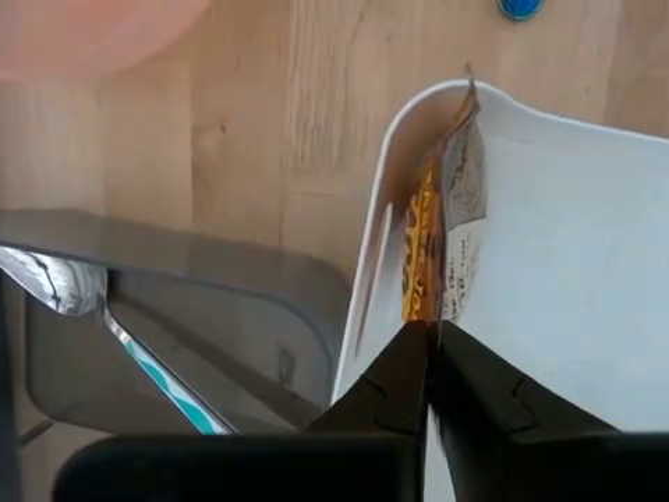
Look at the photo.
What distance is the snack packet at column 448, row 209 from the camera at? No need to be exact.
Roughly 11 cm.
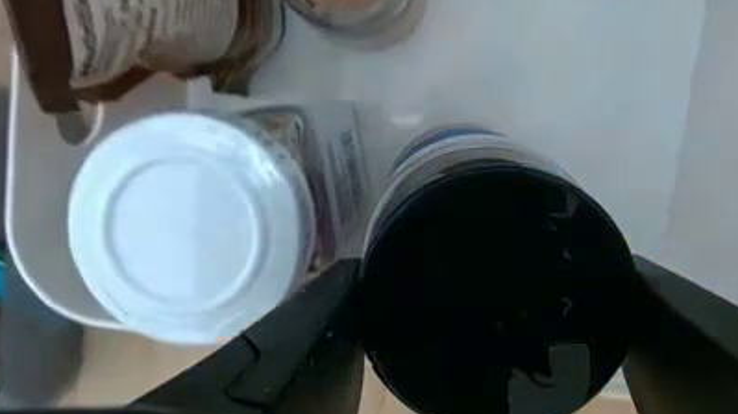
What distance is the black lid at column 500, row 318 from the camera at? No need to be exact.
Roughly 9 cm.
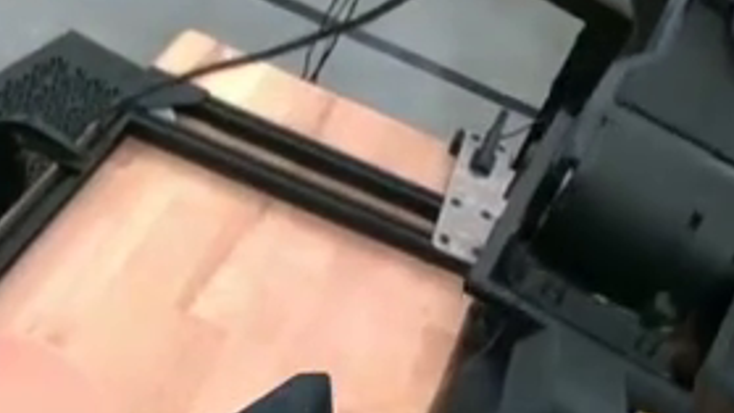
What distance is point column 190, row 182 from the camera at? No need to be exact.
Roughly 74 cm.
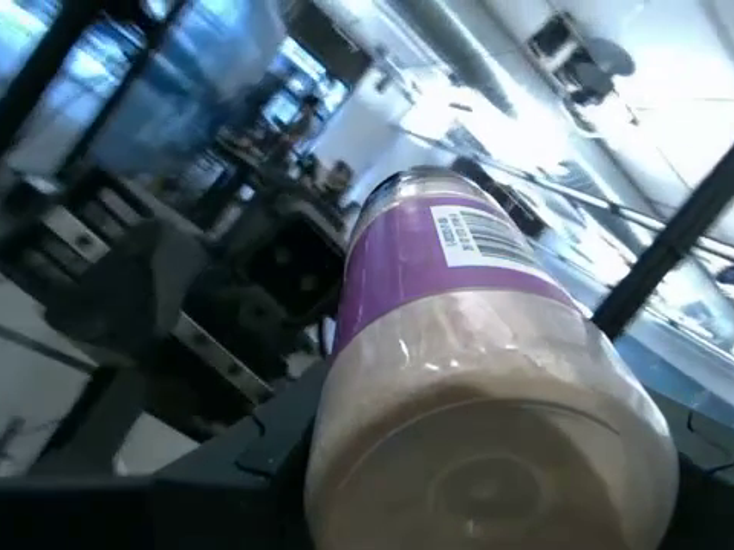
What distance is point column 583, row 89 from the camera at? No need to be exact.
Roughly 368 cm.
